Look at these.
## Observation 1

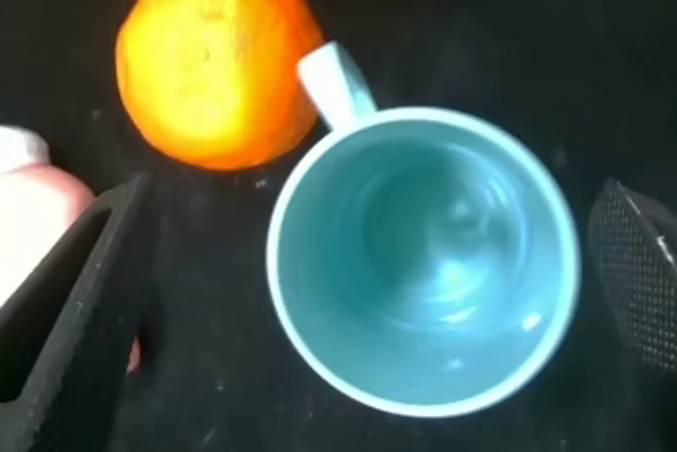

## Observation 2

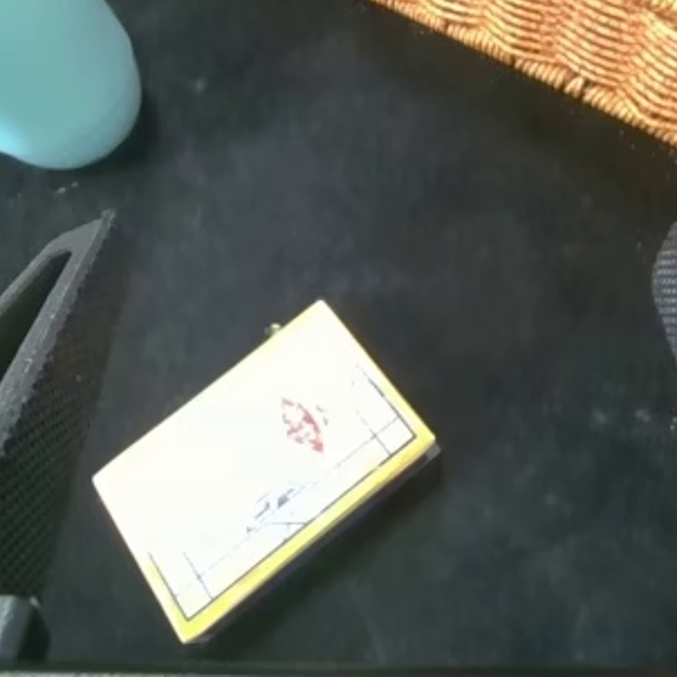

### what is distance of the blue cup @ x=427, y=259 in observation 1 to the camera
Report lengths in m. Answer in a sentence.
The camera is 0.244 metres from the blue cup @ x=427, y=259 in observation 1.

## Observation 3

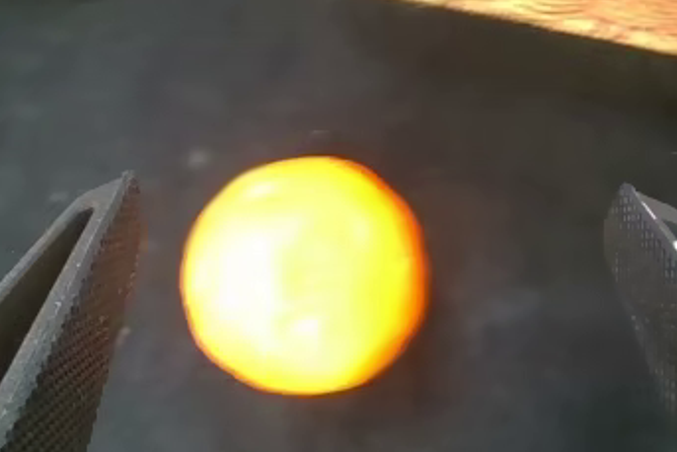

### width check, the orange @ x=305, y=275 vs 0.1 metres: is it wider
no

